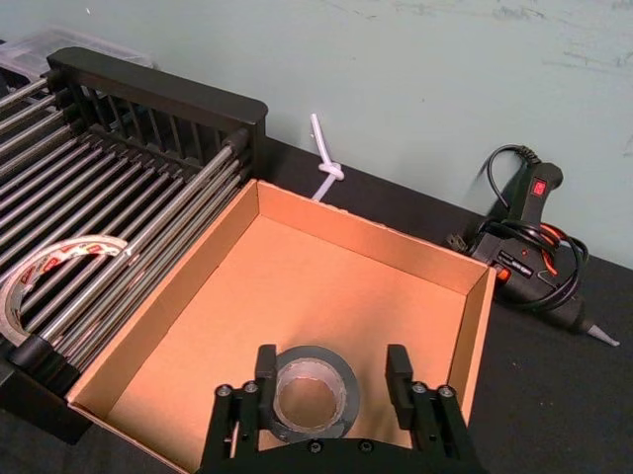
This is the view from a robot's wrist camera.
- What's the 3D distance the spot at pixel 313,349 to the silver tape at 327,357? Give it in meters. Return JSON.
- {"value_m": 0.011}
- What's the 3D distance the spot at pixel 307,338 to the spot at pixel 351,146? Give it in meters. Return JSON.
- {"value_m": 0.203}
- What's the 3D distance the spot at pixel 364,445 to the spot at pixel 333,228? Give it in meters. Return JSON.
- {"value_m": 0.210}
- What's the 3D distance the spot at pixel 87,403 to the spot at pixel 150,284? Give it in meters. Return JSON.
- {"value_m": 0.075}
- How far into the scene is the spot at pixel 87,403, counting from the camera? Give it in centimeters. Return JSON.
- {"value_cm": 21.5}
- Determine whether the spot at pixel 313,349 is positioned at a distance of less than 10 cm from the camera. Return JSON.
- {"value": false}
